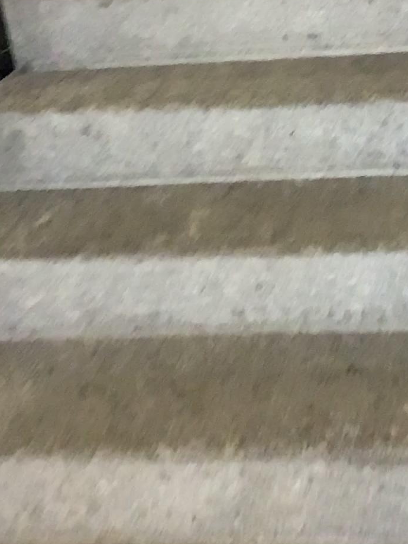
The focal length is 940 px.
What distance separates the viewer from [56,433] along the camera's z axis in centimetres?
136

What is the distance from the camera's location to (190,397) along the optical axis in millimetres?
1389

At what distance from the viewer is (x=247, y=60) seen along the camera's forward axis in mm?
1908

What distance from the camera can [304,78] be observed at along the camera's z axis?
1756 millimetres

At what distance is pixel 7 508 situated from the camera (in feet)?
4.67

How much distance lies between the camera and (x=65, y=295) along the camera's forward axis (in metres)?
1.58

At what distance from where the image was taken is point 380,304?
58.2 inches

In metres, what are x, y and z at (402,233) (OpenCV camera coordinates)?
(0.32, -0.06, 1.48)

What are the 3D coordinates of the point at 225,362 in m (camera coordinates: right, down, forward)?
(0.03, 0.14, 1.46)

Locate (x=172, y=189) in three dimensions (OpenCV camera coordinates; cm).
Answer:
(-6, -15, 170)

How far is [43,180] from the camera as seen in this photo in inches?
71.2

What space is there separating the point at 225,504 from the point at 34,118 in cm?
82

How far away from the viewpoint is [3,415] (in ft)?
4.60
